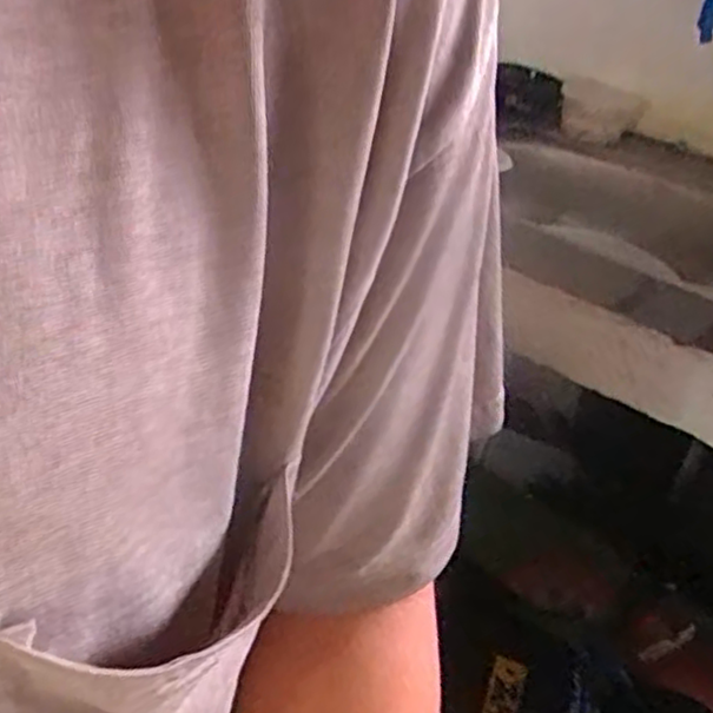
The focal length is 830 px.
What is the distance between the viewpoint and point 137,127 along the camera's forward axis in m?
0.157

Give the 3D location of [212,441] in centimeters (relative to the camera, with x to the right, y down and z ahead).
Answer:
(-3.3, 1.9, 18.8)

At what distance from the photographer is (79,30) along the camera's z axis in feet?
0.501

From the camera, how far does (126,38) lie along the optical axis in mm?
157

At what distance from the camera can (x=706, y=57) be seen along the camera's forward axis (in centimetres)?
107.3

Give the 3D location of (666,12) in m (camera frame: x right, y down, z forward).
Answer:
(0.424, -0.471, 1.150)

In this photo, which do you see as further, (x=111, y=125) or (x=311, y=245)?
(x=311, y=245)

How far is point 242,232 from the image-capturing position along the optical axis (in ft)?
0.568

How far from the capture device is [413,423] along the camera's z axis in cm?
25.9

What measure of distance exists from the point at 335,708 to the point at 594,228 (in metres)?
1.030

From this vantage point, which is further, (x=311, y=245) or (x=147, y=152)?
(x=311, y=245)

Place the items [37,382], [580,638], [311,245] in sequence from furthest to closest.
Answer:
[580,638], [311,245], [37,382]

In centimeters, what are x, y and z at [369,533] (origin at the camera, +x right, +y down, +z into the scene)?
(0.4, 6.1, 28.3)

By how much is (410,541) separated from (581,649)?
105.3 centimetres

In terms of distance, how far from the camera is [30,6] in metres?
0.147

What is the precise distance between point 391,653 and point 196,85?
8.58 inches

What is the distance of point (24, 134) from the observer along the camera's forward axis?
0.146 metres

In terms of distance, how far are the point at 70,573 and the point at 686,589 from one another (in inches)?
55.18

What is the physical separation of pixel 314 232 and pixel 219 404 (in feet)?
0.147

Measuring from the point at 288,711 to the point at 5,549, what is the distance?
0.174 metres

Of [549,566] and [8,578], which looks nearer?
[8,578]

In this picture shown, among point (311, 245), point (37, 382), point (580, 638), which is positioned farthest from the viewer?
point (580, 638)

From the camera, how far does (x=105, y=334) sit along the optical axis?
0.158 metres
